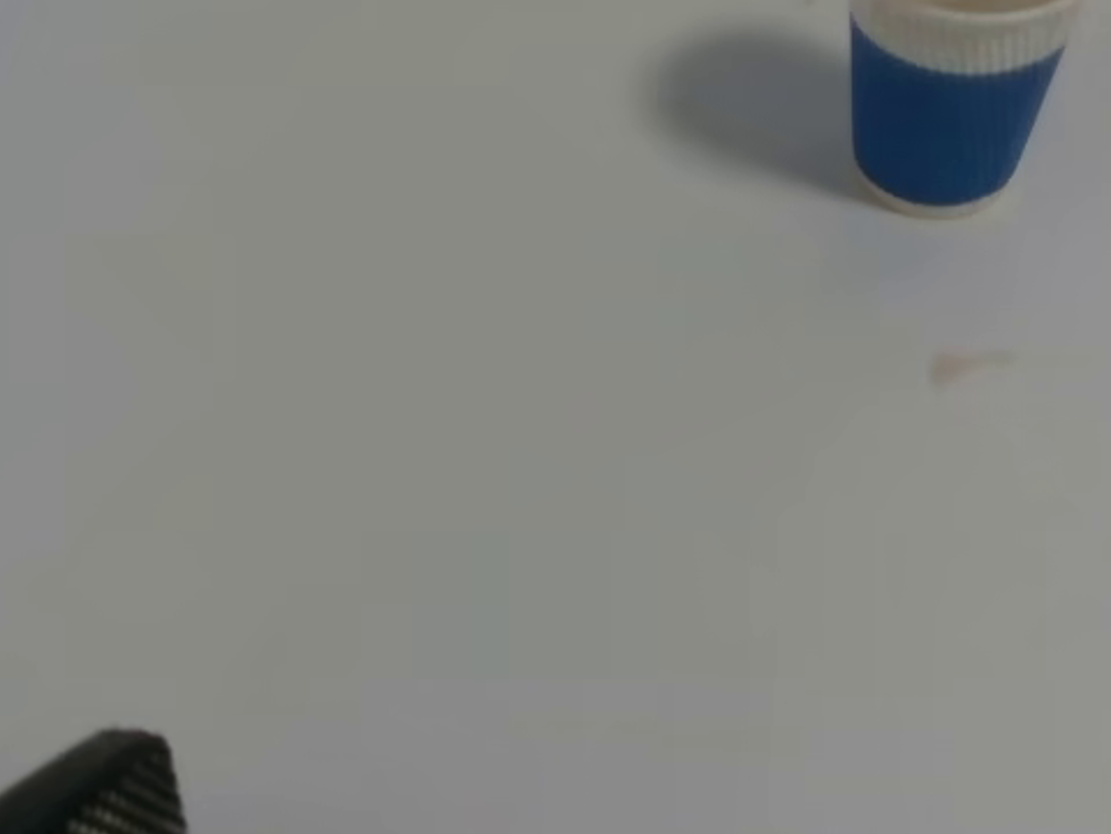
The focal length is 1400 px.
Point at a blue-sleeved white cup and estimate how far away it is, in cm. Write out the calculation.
Position in the image: (959, 54)
Edge pixels: (852, 77), (1051, 77)
Size in the image = 1051 − 852 = 199 px
Physical size ≈ 6.1 cm
Depth = focal length × physical size ÷ size in the image = 1400 × 6.1 ÷ 199 = 42.9 cm
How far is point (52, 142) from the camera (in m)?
0.529
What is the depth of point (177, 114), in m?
0.533
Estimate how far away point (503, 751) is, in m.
0.371
